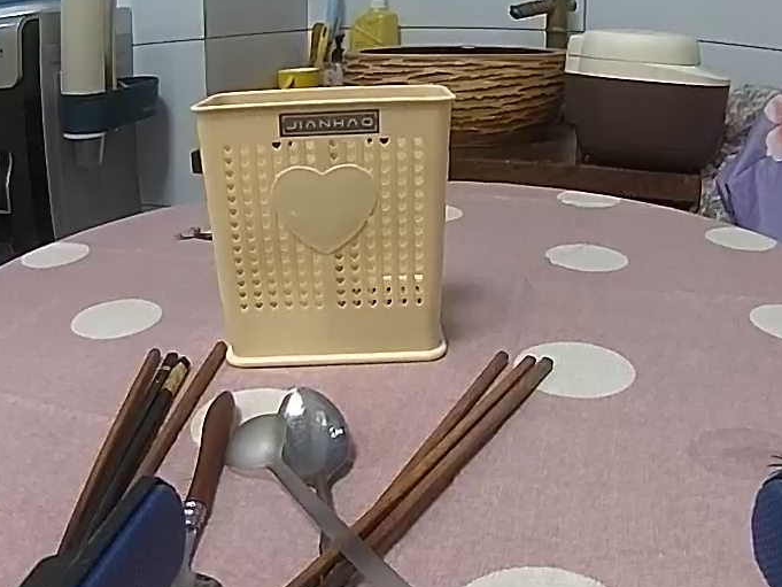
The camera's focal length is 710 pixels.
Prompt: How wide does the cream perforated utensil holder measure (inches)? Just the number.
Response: 5.1

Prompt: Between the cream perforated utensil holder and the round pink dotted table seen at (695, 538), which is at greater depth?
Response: cream perforated utensil holder

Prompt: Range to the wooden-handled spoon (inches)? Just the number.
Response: 11.3

